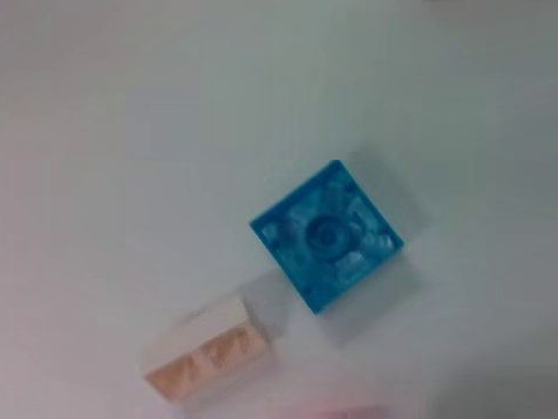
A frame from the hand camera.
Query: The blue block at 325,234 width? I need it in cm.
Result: 3.0
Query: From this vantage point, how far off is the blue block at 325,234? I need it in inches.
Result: 7.5
